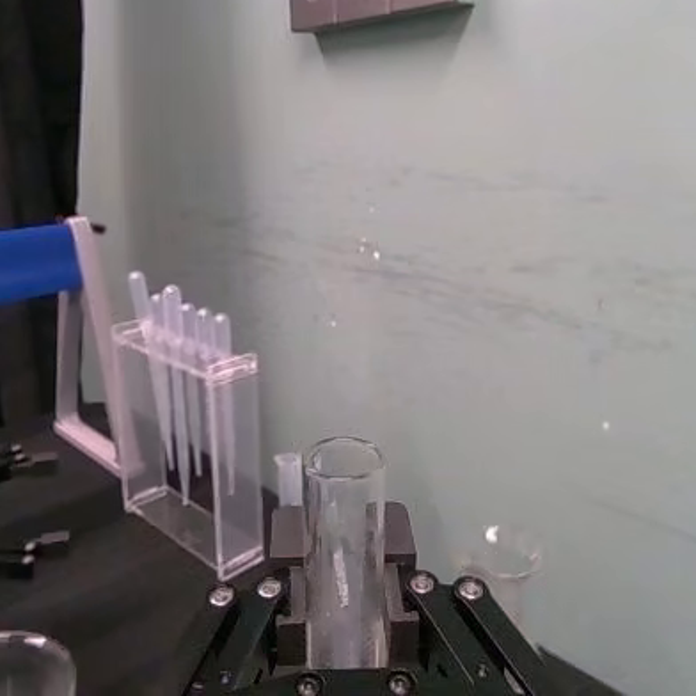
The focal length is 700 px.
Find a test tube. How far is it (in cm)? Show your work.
Location: (345, 466)
Opposite edges: (308, 553), (383, 552)
Apparent size = √((383 - 308)² + (553 - 552)²) = 75 px
Actual size ≈ 1.6 cm
Depth = focal length × actual size / apparent size = 700 × 1.6 / 75 = 14.9 cm
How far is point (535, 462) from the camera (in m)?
0.787
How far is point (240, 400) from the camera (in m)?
0.571
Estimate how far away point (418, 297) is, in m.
0.878
